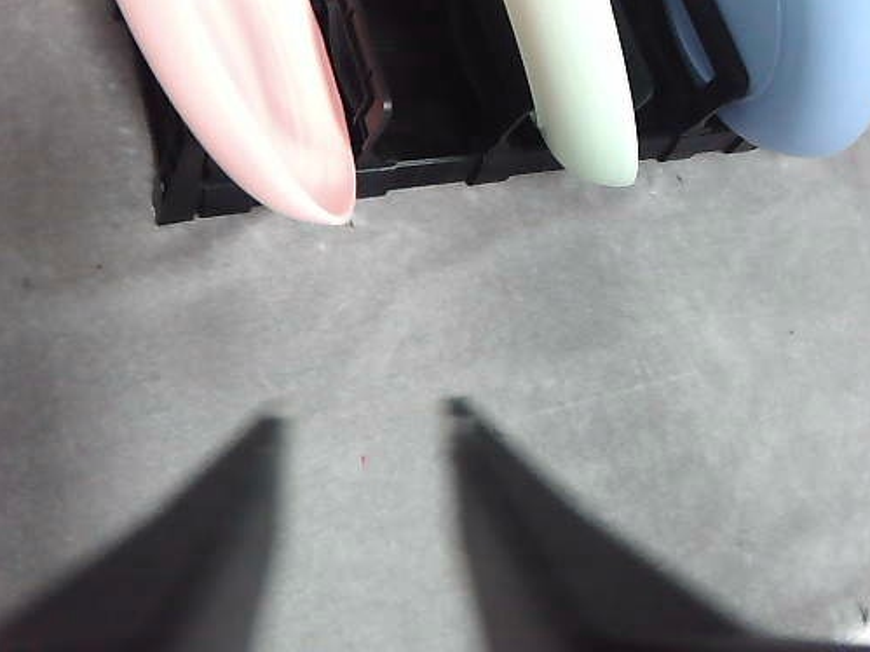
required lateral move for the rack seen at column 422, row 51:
Right.
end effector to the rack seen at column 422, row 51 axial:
12.8in.
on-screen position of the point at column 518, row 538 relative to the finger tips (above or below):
Below.
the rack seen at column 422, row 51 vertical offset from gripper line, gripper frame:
0.6in up.
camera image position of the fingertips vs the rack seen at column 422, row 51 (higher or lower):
Lower.
